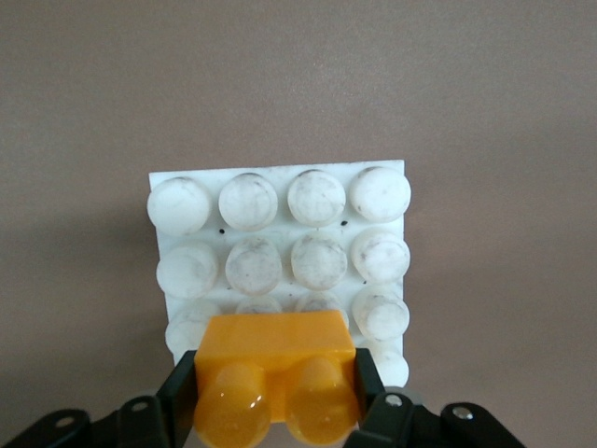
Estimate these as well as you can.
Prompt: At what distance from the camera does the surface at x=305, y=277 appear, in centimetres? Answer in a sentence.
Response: The surface at x=305, y=277 lies at roughly 17.7 cm from the camera.

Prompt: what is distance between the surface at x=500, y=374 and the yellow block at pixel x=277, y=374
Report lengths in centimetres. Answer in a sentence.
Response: The segment joining the surface at x=500, y=374 and the yellow block at pixel x=277, y=374 has a length of 16.0 cm.

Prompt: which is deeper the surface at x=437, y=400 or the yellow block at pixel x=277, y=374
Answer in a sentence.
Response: From the camera's viewpoint, the farther of the surface at x=437, y=400 and the yellow block at pixel x=277, y=374 is the surface at x=437, y=400.

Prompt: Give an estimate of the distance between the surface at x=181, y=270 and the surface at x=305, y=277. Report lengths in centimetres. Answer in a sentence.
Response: From the surface at x=181, y=270 to the surface at x=305, y=277 it is 5.9 cm.

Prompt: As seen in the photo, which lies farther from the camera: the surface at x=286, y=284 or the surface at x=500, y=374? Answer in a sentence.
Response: Of the surface at x=286, y=284 and the surface at x=500, y=374, the more distant from the viewpoint is the surface at x=500, y=374.

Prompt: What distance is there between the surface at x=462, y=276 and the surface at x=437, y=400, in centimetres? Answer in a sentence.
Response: The surface at x=462, y=276 and the surface at x=437, y=400 sit about 7.9 cm from each other.

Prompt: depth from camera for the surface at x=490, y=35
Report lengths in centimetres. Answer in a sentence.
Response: Looking through the camera, the surface at x=490, y=35 is about 18.2 cm away.

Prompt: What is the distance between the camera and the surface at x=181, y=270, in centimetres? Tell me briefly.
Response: The depth of the surface at x=181, y=270 is 17.2 cm.

